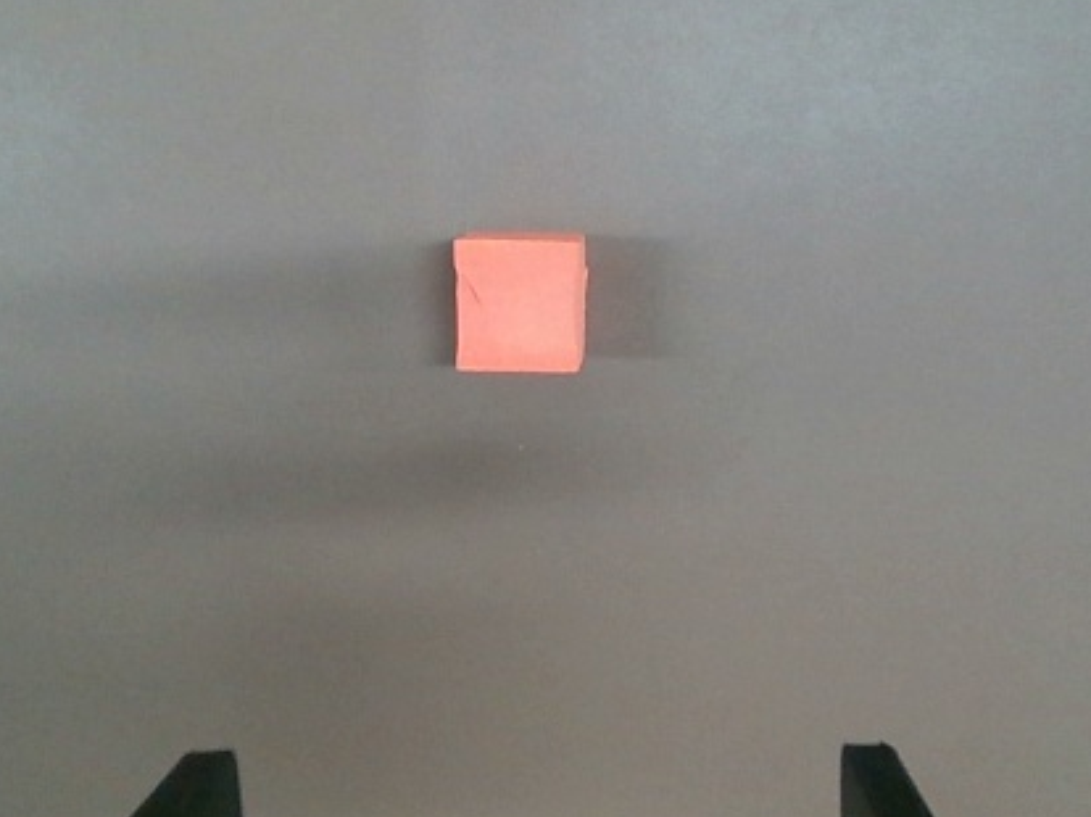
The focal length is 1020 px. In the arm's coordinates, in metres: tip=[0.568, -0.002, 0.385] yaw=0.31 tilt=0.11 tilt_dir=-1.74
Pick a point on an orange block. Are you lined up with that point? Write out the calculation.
Orange block: pixel (517, 280)
Spot straight below the gripper: (620, 346)
Error right in the image ≈ -0.047 m
Error up in the image ≈ 0.040 m
Image right, in the arm's axes = (cos(yaw), sin(yaw)) = (cos(0.31), sin(0.31)) = (0.952, 0.305)
Image up, in the arm's axes = (-sin(yaw), cos(yaw)) = (-0.305, 0.952)
Move = error right * image right + error up * image up = -0.047 * (0.952, 0.305) + 0.040 * (-0.305, 0.952) = (-0.057, 0.024) m
Target = tip + move = (0.568, -0.002) + (-0.057, 0.024) = (0.511, 0.022) m
Length of the move = sqrt((-0.057)^2 + 0.024^2) = 0.062 m
Lined up (within 0.02 m)? 0.062 >= 0.02, so no
